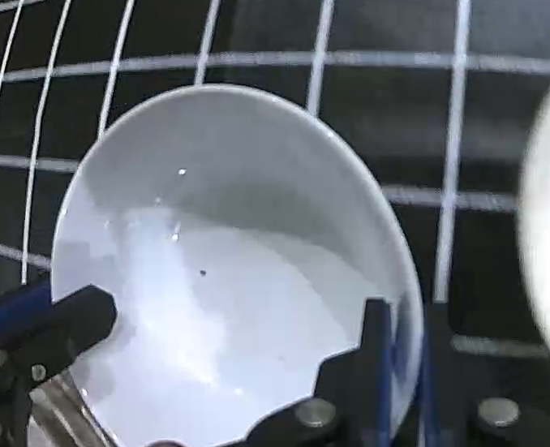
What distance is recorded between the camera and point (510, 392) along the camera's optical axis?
0.15 metres

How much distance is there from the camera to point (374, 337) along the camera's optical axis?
0.339 ft

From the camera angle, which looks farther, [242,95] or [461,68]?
[461,68]

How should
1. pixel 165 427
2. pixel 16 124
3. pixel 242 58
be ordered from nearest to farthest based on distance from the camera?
pixel 165 427 → pixel 242 58 → pixel 16 124

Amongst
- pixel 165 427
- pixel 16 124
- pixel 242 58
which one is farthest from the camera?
pixel 16 124

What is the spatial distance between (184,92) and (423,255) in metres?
0.09

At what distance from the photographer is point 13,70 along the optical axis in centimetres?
26.0

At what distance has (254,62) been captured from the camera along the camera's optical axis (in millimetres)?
190

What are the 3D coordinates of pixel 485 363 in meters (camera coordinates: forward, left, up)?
(0.152, -0.068, -0.048)

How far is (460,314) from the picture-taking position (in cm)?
15.6

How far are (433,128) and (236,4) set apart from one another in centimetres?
10.0

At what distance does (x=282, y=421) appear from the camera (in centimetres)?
8.3

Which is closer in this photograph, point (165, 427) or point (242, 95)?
point (242, 95)

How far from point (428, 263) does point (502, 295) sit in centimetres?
2.7

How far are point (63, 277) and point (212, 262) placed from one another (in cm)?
5.4

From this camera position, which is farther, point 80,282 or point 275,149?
point 80,282

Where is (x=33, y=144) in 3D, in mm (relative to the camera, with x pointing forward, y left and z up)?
(245, 134, 38)

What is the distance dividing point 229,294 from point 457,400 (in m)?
0.10

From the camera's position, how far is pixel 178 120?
0.14 meters

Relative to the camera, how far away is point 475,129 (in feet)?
0.51

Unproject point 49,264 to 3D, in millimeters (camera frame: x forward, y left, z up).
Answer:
(237, 118, -22)

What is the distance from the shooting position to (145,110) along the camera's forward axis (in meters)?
0.14

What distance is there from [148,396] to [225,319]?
0.04 metres
